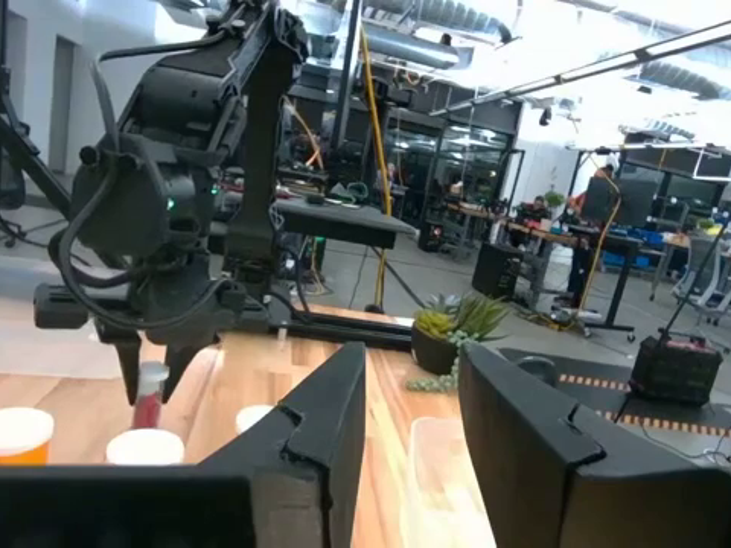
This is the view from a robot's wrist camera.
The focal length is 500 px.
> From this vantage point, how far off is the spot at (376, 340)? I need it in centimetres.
The spot at (376, 340) sits about 74.4 centimetres away.
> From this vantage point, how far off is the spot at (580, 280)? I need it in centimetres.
The spot at (580, 280) sits about 419.0 centimetres away.
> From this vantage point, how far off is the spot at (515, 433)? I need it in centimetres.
The spot at (515, 433) sits about 7.6 centimetres away.
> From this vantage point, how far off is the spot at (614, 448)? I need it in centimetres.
The spot at (614, 448) sits about 6.1 centimetres away.
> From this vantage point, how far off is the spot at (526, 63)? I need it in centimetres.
The spot at (526, 63) sits about 450.7 centimetres away.
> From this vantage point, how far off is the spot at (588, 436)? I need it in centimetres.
The spot at (588, 436) sits about 6.5 centimetres away.
